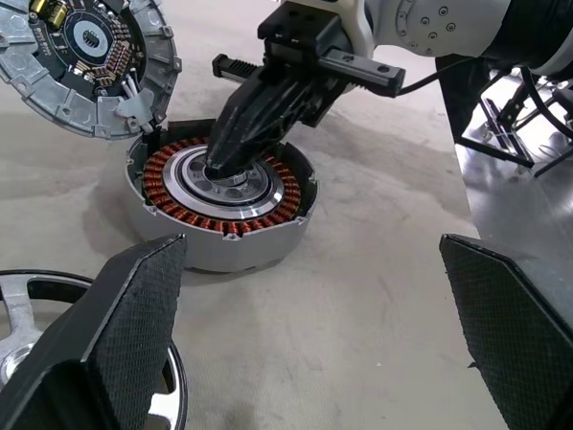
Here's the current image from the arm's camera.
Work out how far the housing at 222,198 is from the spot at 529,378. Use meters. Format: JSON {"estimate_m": 0.140}
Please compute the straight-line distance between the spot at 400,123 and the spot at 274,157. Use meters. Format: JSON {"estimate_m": 0.207}
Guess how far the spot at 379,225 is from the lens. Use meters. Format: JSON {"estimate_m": 0.239}
